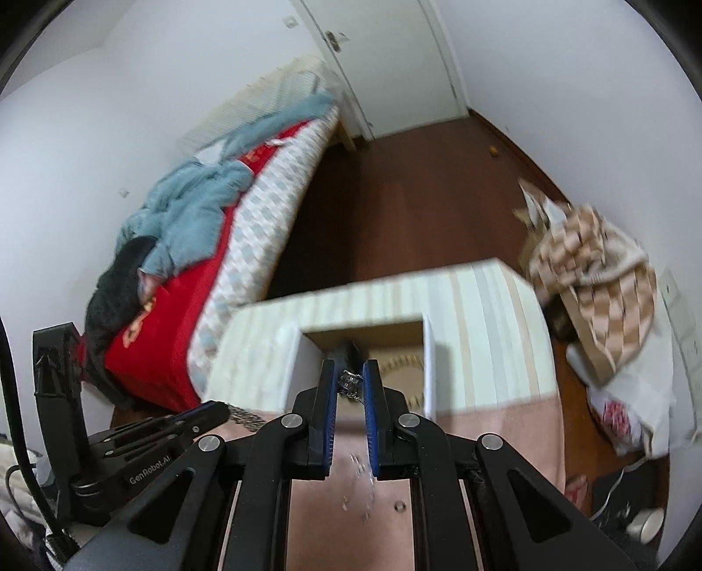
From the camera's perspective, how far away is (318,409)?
0.282ft

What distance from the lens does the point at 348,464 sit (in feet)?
0.968

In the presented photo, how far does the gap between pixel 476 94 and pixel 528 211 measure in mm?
1398

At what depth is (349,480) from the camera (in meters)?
0.282

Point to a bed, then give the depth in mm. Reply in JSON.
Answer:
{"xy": [247, 241], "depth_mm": 709}

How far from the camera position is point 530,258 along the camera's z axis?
0.658m

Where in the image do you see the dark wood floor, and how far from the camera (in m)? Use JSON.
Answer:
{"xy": [394, 211], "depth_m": 1.280}

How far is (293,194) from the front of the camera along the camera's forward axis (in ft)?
2.903

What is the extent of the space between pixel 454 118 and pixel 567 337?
6.574ft

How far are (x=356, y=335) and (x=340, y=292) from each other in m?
0.136

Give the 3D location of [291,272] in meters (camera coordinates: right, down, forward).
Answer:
(-0.280, -0.122, 1.299)

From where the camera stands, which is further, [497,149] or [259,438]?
[497,149]

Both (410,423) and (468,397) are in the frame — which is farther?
(468,397)

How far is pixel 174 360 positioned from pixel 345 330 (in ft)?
1.340

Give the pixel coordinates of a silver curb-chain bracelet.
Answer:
(246, 416)

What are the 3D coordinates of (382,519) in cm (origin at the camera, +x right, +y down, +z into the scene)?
(3.9, 25.9, 23.6)

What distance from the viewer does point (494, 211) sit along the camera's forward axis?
3.371 feet

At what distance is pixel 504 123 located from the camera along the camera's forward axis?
1165 millimetres

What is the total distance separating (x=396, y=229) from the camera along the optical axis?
47.09 inches

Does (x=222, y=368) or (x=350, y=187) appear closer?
(x=222, y=368)
